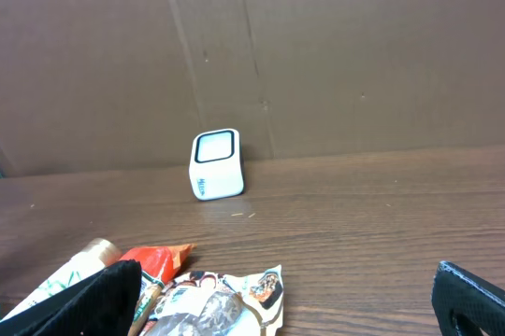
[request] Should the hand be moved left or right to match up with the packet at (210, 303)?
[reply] left
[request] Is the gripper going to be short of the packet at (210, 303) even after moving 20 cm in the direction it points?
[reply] no
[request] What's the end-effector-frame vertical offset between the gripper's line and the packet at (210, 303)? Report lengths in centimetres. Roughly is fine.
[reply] down: 17 cm
